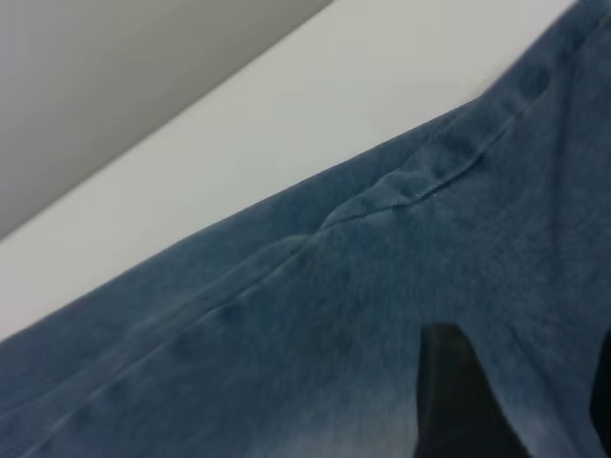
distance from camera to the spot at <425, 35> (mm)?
371 mm
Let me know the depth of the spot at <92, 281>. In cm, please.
31.8 cm
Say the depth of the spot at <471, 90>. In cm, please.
33.2 cm
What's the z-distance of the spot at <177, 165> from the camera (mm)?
354 mm
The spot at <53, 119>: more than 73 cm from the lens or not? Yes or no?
no
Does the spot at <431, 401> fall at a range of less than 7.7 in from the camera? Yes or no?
yes
